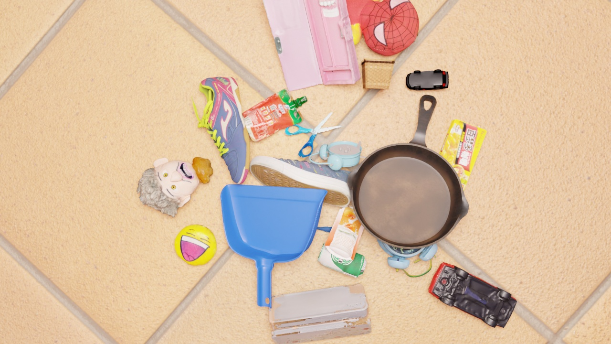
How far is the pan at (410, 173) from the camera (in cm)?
93.6
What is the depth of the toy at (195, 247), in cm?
98.3
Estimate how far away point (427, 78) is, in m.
0.956
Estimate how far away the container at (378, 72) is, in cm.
94.7
